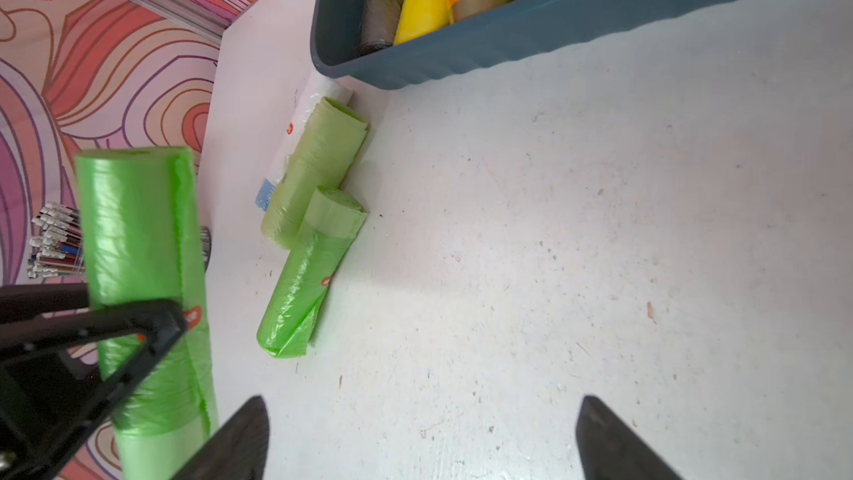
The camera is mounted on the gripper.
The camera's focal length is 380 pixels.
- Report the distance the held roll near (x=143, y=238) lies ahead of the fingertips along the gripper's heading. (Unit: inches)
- 2.9 in
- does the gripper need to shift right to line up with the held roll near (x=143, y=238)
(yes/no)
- no
